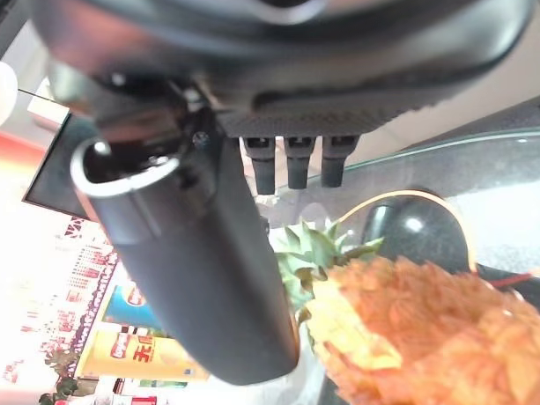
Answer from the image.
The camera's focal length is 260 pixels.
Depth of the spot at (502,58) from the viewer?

2.0 in

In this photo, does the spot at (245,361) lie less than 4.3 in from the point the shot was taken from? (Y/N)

Y

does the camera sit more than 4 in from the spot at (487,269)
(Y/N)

Y

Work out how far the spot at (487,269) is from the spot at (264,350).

7.0 in

